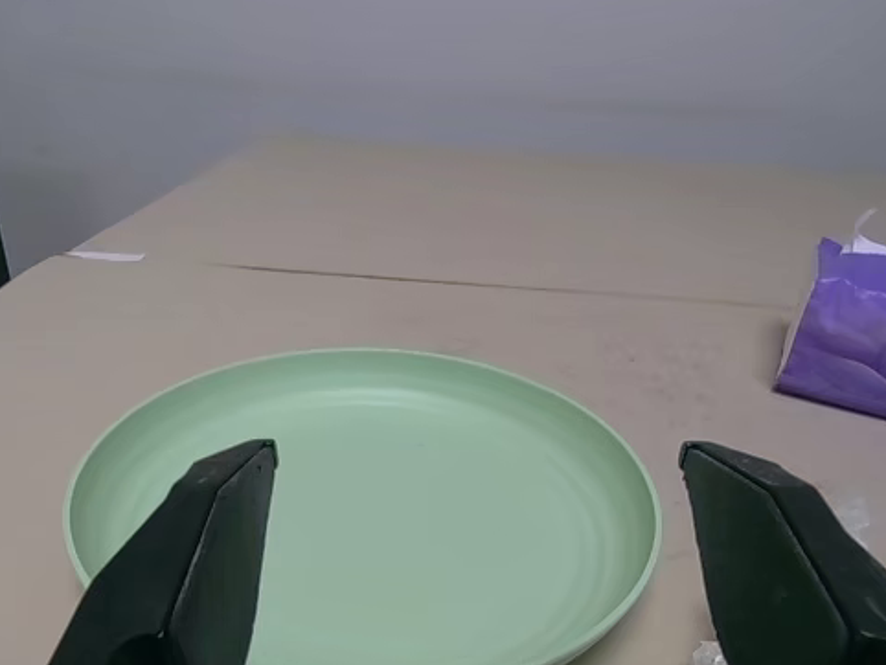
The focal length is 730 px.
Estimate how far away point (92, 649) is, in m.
0.07
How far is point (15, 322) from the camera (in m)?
0.40
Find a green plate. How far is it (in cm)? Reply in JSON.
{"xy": [467, 522], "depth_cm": 25.5}
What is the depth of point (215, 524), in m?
0.10
